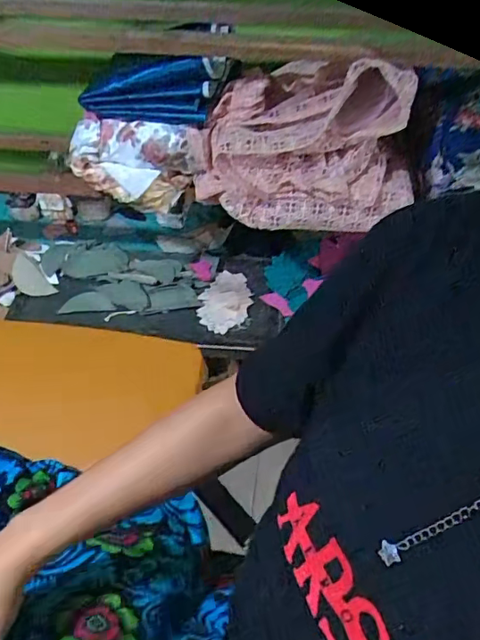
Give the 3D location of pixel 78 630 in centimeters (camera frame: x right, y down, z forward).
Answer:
(-13.8, 26.5, 43.8)

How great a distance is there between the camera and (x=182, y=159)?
0.775 metres

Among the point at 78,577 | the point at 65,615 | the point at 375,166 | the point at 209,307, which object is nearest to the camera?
the point at 65,615

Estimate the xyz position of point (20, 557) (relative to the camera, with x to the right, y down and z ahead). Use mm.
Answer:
(-167, 182, 392)

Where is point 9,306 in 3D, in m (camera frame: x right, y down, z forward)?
(-0.453, -0.027, 1.008)

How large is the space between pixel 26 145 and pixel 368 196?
0.669m

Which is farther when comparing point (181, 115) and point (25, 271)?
point (25, 271)

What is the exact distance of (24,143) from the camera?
0.980 m

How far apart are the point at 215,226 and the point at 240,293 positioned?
215mm

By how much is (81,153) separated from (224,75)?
242mm

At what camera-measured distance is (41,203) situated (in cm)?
114.9

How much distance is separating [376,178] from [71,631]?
0.658 meters

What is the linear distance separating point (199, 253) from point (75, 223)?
305 millimetres

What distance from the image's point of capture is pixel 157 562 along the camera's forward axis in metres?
0.539

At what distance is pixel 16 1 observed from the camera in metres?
0.722

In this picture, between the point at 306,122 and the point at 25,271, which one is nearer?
the point at 306,122

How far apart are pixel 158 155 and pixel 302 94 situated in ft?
0.762

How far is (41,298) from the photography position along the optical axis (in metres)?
1.017

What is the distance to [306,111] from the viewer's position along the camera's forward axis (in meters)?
0.732

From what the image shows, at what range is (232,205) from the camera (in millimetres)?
775

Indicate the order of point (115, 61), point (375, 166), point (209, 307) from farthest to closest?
point (209, 307)
point (375, 166)
point (115, 61)

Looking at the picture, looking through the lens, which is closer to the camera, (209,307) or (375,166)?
(375,166)

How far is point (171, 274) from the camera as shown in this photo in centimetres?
102.4
